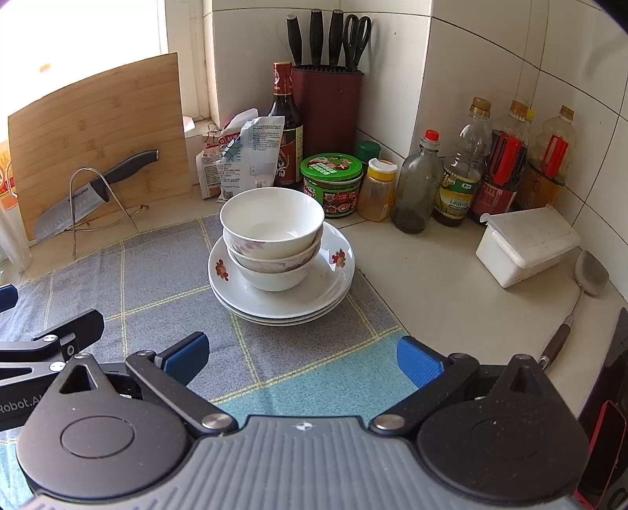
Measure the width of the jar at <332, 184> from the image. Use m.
Probably around 0.092 m.
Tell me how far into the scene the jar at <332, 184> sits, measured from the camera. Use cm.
Depth: 43.0 cm.
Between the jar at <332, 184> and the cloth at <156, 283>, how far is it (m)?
roughly 0.297 m
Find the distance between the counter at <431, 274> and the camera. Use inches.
Estimated at 15.6 in.
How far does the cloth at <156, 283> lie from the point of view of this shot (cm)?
37.4 cm from the camera.
